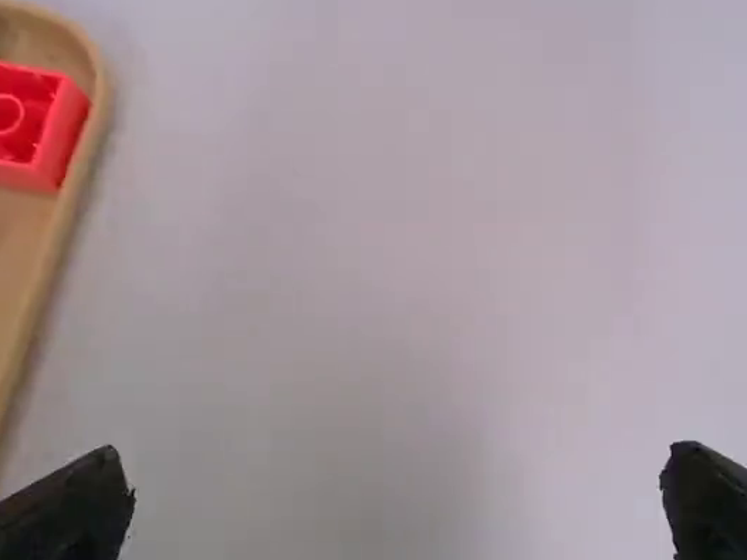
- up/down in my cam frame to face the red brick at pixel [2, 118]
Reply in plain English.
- Head up to aim at the red brick at pixel [2, 118].
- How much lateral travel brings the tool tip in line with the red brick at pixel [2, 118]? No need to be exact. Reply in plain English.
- Something like 116 millimetres to the left.
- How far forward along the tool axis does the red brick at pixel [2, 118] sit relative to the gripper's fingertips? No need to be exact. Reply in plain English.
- 95 millimetres along the approach axis.
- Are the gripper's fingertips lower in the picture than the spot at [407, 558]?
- No.
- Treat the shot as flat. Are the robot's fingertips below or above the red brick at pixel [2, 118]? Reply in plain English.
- The robot's fingertips appear below the red brick at pixel [2, 118] in the shot.
